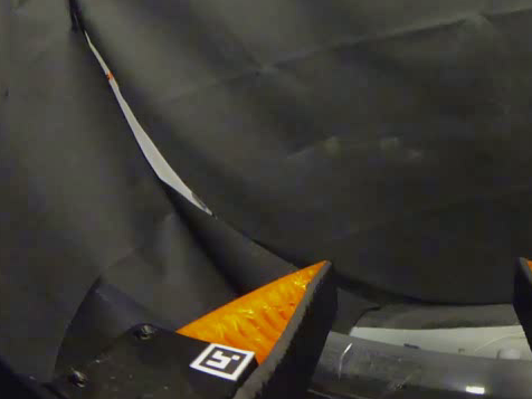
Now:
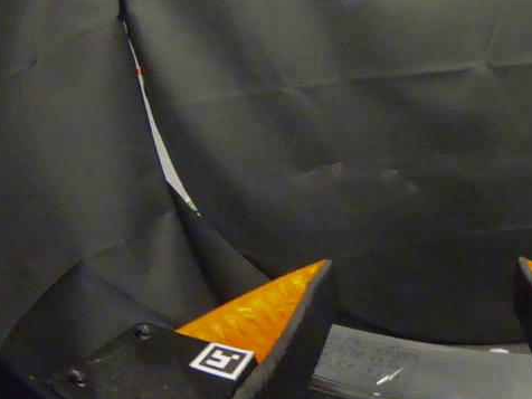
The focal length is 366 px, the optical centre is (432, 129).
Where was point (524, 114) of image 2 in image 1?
[530, 68]
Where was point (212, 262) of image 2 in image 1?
[223, 253]
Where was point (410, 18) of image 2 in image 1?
out of view
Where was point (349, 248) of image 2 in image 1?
[358, 222]
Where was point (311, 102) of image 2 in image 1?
[292, 78]
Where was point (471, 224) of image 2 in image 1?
[483, 186]
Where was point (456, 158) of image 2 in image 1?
[459, 120]
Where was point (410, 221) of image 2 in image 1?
[419, 189]
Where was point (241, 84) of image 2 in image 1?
[215, 70]
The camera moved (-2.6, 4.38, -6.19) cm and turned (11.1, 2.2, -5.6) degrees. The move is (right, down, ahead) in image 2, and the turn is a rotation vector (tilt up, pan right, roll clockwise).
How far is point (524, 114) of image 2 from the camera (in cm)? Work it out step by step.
In image 1: (530, 68)
Lens distortion: too large to triangulate
Estimated depth: about 63.7 cm
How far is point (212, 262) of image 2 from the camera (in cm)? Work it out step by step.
In image 1: (223, 253)
Lens distortion: too large to triangulate
Estimated depth: about 56.9 cm
